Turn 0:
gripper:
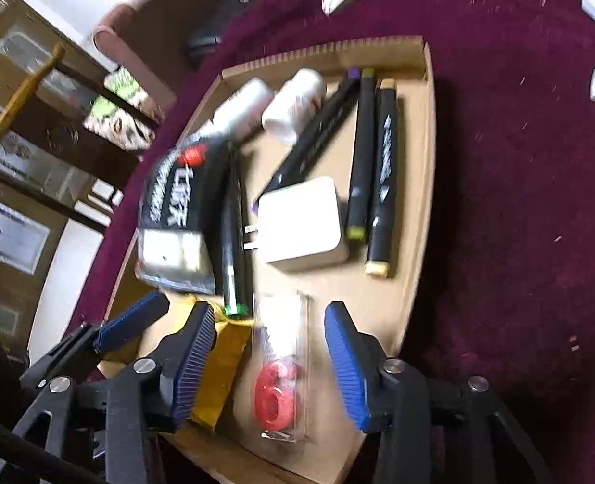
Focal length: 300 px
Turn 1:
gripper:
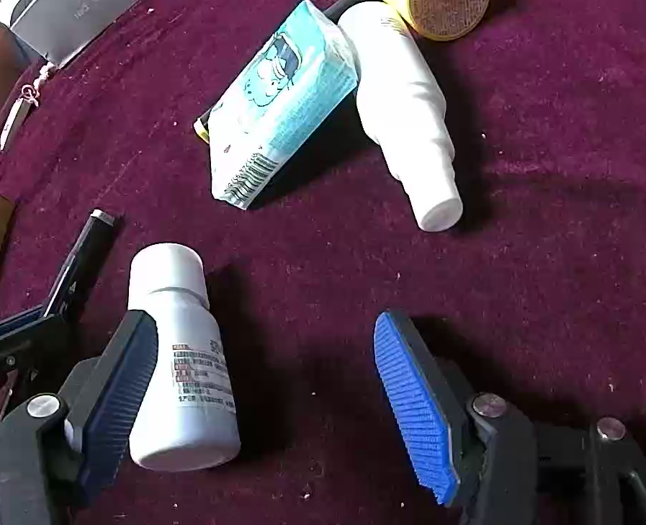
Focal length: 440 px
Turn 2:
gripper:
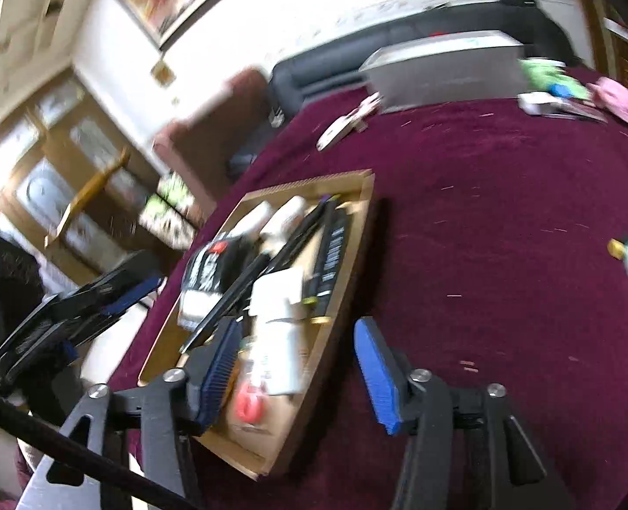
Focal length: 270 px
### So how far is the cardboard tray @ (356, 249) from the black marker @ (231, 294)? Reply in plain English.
Straight-line distance, the cardboard tray @ (356, 249) to the black marker @ (231, 294): 12.7 centimetres.

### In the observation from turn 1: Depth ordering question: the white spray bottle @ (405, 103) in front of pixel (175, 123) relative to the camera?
yes

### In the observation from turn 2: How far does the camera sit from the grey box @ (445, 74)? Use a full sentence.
The camera is separated from the grey box @ (445, 74) by 32.2 centimetres.

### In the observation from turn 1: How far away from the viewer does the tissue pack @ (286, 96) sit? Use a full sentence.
The estimated depth of the tissue pack @ (286, 96) from the camera is 14.1 centimetres.

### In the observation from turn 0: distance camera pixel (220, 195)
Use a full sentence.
The depth of pixel (220, 195) is 20.7 centimetres.

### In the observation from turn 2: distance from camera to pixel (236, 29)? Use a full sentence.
From where the picture was taken, pixel (236, 29) is about 131.2 centimetres away.

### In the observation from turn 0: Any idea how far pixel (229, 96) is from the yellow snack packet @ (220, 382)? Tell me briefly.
Straight-line distance, pixel (229, 96) to the yellow snack packet @ (220, 382): 25.6 centimetres.

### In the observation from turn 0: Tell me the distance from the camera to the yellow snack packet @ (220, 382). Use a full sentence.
The range from the camera to the yellow snack packet @ (220, 382) is 15.6 centimetres.

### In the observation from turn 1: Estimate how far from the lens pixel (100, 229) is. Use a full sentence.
The camera is separated from pixel (100, 229) by 21.9 centimetres.

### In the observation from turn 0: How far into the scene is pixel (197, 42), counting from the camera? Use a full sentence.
Pixel (197, 42) is at a depth of 101.8 centimetres.

